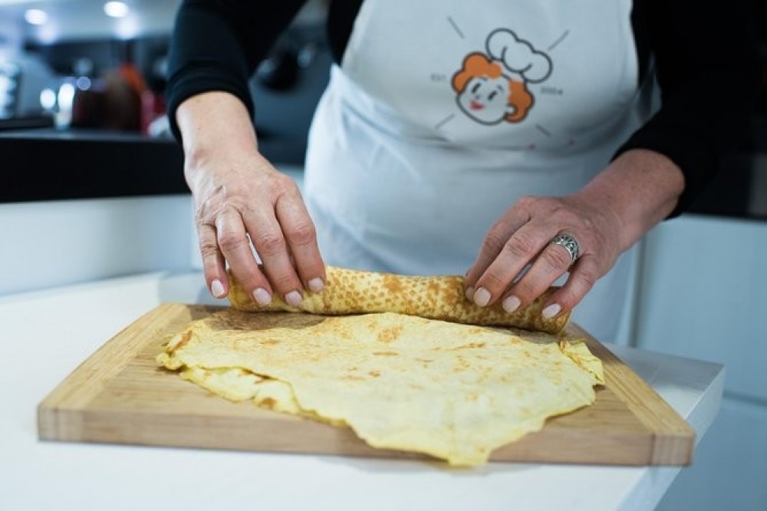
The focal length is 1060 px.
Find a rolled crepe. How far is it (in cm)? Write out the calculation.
Position in the image: (403, 301)
Opposite edges: (231, 287), (569, 314)
Size in the image = sqrt((569 - 231)**2 + (314 - 287)**2) = 339 px
True size ~ 25.6 cm
Depth = focal length * true size / size in the image = 1060 * 25.6 / 339 = 80.0 cm
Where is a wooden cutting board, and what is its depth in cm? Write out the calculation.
Position in the image: (222, 423)
Opposite edges: (51, 395), (691, 436)
Size in the image = sqrt((691 - 51)**2 + (436 - 395)**2) = 641 px
True size ~ 37.5 cm
Depth = focal length * true size / size in the image = 1060 * 37.5 / 641 = 62.0 cm
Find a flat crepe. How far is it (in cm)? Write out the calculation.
Position in the image: (391, 376)
Opposite edges: (161, 354), (594, 397)
Size in the image = sqrt((594 - 161)**2 + (397 - 354)**2) = 435 px
True size ~ 27.4 cm
Depth = focal length * true size / size in the image = 1060 * 27.4 / 435 = 66.8 cm
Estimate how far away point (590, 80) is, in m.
0.921
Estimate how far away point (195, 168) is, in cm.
82.4
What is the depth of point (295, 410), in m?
0.626
